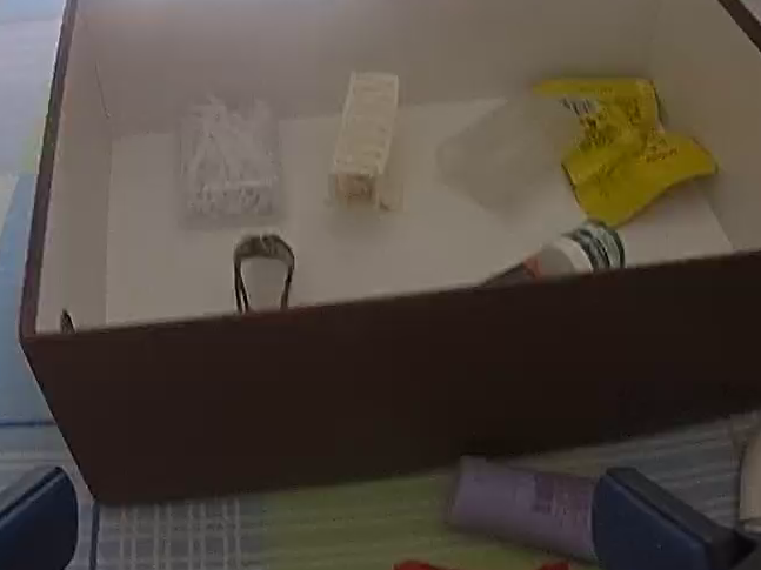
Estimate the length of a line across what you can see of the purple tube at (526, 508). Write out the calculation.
Physical size ~ 3.2 cm
Edge pixels: (520, 546), (533, 468)
Size in the image = sqrt((533 - 520)**2 + (546 - 468)**2) = 79 px
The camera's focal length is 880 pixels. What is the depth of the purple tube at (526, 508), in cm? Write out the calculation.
Distance = focal length * physical size / size in the image = 880 * 3.2 / 79 = 35.6 cm
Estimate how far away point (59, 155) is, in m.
0.35
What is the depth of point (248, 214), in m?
0.47
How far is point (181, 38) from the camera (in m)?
0.47
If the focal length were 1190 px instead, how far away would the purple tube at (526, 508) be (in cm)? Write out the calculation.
Distance = focal length * physical size / size in the image = 1190 * 3.2 / 79 = 48.2 cm
